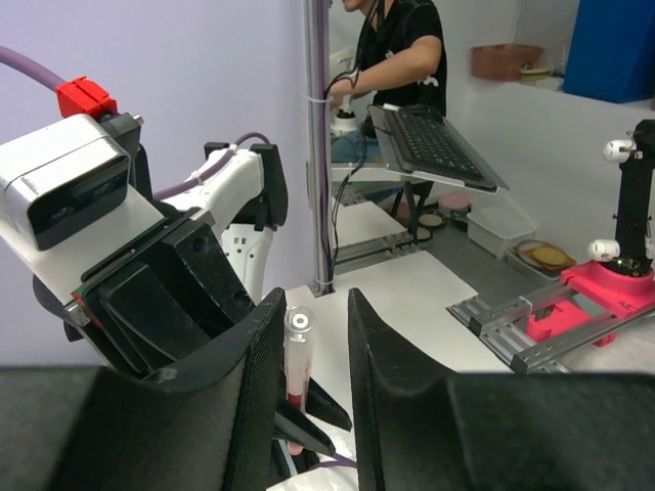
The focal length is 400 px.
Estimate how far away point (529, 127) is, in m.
2.291
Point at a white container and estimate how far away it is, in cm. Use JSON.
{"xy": [498, 224], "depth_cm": 252.5}
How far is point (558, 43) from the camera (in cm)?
230.3
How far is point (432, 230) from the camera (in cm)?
275.1
